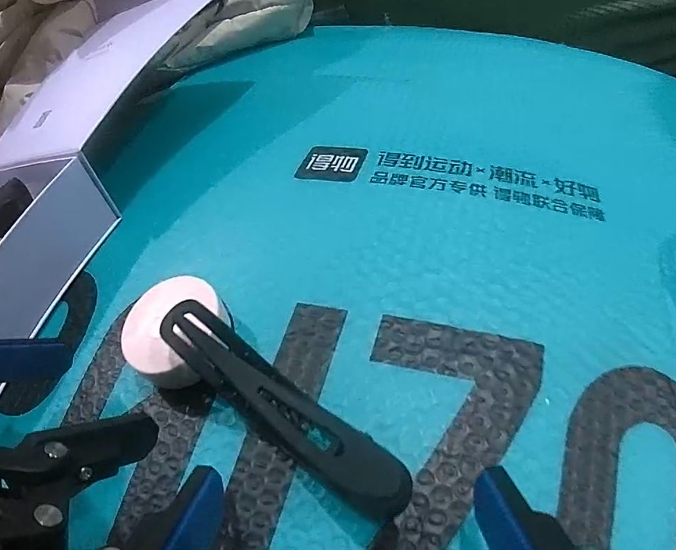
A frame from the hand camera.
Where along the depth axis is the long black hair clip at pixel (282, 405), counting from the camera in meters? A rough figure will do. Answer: 0.14 m or so.
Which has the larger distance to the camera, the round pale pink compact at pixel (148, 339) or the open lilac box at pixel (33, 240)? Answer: The open lilac box, I'd say.
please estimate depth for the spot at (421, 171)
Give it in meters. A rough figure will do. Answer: It's about 0.25 m away.
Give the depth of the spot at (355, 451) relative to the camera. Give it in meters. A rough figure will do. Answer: I'd say 0.12 m.
